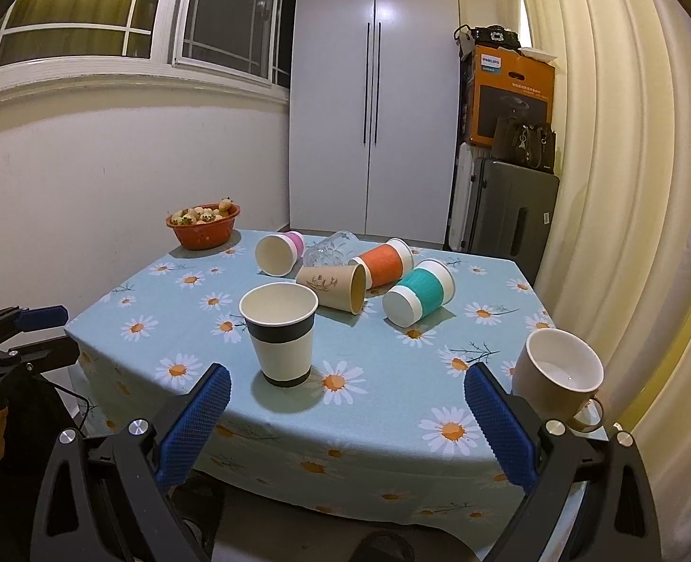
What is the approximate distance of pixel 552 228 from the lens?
1.051m

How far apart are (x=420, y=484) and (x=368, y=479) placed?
55mm

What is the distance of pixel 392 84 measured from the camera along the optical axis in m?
1.381

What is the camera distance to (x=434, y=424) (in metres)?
0.247

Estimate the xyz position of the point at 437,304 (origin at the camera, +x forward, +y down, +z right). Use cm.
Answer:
(38.9, 3.2, 12.8)

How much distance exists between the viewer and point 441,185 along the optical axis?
159.9 cm

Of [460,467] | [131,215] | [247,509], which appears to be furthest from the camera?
[131,215]

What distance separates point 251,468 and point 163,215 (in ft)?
2.880

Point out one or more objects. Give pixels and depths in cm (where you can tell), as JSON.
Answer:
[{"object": "beige ceramic mug", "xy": [558, 380]}, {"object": "orange cardboard box", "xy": [510, 100], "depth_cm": 104.2}, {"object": "pink-based white cup", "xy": [278, 252], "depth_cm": 49.4}, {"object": "grey suitcase", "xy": [510, 218], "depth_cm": 110.8}, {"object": "orange-sleeved white cup", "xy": [383, 263], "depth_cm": 45.5}, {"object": "teal-sleeved white cup", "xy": [418, 292], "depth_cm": 36.8}]

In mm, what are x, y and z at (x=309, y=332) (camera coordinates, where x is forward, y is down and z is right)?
(270, 49, -34)

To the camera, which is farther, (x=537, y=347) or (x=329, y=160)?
(x=329, y=160)

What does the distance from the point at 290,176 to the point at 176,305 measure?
1528mm

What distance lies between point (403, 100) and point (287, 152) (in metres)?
0.803

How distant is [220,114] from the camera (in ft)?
3.324

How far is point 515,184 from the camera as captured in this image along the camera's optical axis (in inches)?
40.90

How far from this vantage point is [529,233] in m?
1.109

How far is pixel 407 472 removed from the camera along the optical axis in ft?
0.754

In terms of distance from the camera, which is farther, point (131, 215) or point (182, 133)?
point (182, 133)
